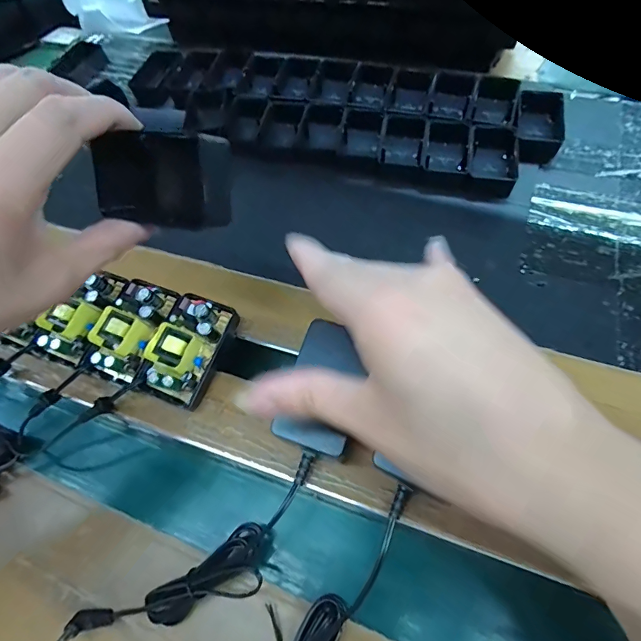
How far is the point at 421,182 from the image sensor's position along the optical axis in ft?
1.312

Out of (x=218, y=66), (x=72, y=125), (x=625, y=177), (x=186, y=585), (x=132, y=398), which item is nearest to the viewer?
(x=72, y=125)

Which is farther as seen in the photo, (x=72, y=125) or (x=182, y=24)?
(x=182, y=24)

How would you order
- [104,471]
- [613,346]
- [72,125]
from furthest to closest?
[104,471] → [613,346] → [72,125]

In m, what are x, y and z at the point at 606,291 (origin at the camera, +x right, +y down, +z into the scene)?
(0.236, -0.024, 0.342)

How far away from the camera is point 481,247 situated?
365 millimetres

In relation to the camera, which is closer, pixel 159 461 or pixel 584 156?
pixel 159 461

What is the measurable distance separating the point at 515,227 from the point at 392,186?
121 millimetres

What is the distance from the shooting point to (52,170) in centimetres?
16.5

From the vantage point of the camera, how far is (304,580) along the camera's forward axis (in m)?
0.295

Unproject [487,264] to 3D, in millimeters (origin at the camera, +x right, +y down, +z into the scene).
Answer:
(143, -48, 356)

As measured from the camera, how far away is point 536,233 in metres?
0.374

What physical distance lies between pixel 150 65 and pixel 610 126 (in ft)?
1.749

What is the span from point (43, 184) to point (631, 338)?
0.389 meters

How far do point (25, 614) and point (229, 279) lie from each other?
25.1 cm

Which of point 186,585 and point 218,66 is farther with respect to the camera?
point 218,66

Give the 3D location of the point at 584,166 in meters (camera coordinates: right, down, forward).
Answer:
(0.260, -0.152, 0.408)

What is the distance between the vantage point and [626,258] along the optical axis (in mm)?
356

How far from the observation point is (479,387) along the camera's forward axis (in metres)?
0.130

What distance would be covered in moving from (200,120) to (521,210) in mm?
363

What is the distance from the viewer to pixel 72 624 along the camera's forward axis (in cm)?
24.4

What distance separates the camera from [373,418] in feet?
0.471

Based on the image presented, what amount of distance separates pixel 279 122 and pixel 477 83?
215mm
